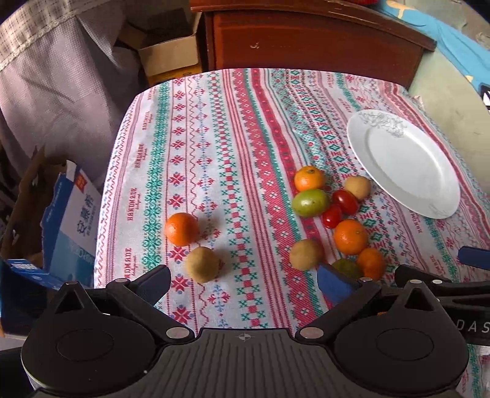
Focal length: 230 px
**Need to know how long the green fruit near 310,202 is before moving on.**
roughly 1.4 in

**Give the 3D distance separating the green fruit near 310,202 and the red tomato near 342,198.**
roughly 1.7 in

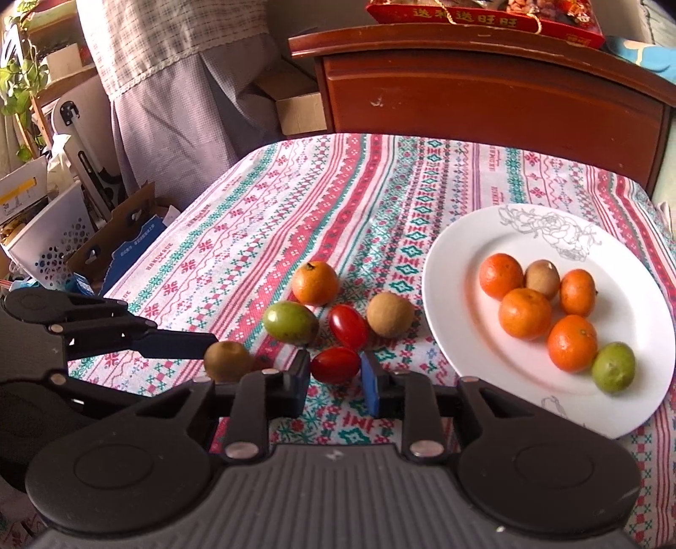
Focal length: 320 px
**Need to know how long the oblong red cherry tomato near 348,327 is before moving on.**
roughly 1.2 in

**Give the 3D distance separating the green fruit near 292,323 and the white plate near 560,237.**
roughly 9.2 in

